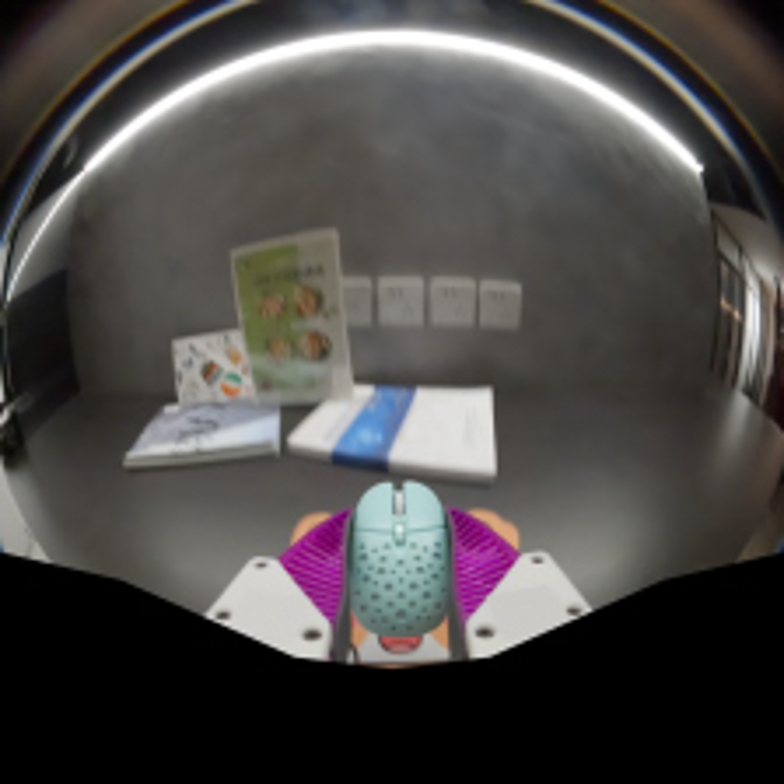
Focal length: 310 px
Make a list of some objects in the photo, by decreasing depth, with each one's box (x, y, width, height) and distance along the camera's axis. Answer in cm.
white wall socket: [378, 276, 46, 50]; 59.2 cm
white patterned card: [172, 329, 84, 77]; 59.2 cm
white wall socket: [430, 276, 46, 53]; 59.0 cm
white wall socket: [480, 280, 42, 49]; 58.7 cm
white wall socket: [343, 276, 31, 50]; 58.4 cm
white book: [287, 385, 210, 98]; 47.0 cm
white book: [122, 399, 158, 70]; 46.6 cm

